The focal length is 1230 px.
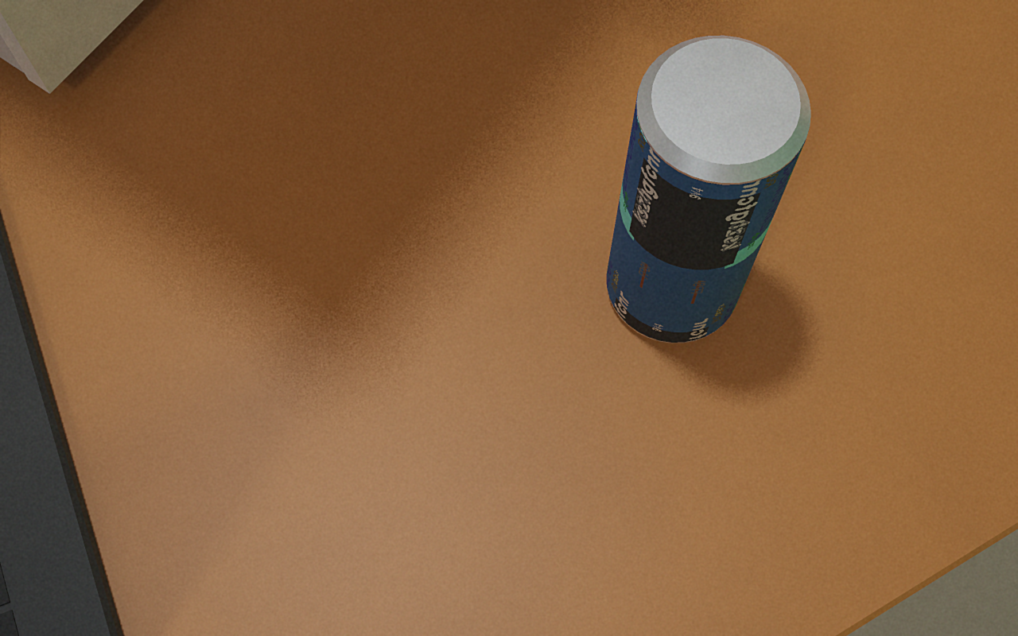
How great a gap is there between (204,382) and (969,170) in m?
0.325

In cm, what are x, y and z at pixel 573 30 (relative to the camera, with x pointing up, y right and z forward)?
(12.7, 2.8, 54.3)

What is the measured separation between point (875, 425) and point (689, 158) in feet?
0.537

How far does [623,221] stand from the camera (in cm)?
42.8

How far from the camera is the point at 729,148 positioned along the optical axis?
364mm

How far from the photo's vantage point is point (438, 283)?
1.623 feet

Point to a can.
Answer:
(702, 183)

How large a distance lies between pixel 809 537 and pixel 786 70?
177 mm

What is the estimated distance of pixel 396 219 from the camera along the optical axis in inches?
19.92

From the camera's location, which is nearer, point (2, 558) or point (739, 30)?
point (2, 558)

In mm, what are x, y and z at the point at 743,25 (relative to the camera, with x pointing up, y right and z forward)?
(130, 104, 545)

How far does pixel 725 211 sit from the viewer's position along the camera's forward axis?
38.1 cm

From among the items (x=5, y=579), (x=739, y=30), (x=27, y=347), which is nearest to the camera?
(x=5, y=579)

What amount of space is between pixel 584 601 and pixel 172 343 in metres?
0.189

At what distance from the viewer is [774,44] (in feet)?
1.773

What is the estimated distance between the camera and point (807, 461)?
46.5 cm

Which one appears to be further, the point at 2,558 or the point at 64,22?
the point at 64,22

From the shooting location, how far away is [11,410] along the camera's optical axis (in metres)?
0.460
